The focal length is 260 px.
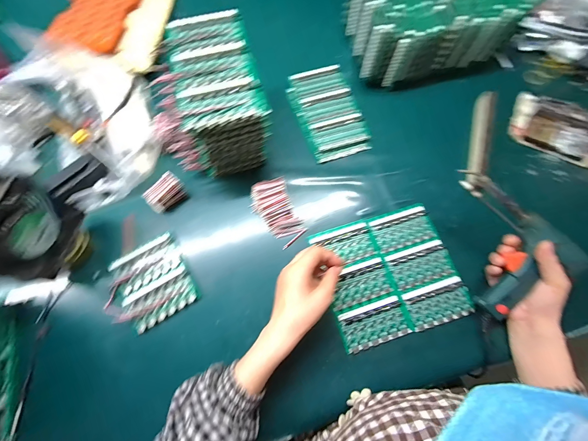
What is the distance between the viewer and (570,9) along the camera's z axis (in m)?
0.557

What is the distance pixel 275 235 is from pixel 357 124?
0.263 meters

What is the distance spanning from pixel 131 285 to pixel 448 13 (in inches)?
27.61

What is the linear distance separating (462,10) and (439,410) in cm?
61.7

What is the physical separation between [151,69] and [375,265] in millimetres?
558

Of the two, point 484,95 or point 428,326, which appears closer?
point 428,326

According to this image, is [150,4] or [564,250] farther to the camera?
[150,4]

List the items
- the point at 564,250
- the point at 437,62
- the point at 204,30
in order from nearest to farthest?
1. the point at 564,250
2. the point at 204,30
3. the point at 437,62

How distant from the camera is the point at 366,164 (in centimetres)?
48.9

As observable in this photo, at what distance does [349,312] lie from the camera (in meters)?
0.395

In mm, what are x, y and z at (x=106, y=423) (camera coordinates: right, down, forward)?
(-332, 361, 461)

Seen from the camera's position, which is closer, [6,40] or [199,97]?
[199,97]

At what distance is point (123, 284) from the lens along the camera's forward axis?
0.405 m

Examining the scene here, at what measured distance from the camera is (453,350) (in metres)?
0.379

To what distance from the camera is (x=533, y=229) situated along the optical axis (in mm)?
349

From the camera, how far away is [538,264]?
0.343m

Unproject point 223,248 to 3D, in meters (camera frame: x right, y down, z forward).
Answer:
(-0.117, 0.047, 0.433)

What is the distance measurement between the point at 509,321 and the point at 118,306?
1.874 ft

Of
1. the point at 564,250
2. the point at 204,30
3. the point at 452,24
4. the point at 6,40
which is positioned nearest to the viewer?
the point at 564,250

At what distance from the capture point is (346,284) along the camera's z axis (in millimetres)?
412

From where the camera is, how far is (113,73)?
1.607 ft

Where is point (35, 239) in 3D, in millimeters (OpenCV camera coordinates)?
(-345, 25, 347)

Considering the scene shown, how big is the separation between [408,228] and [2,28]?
969 millimetres
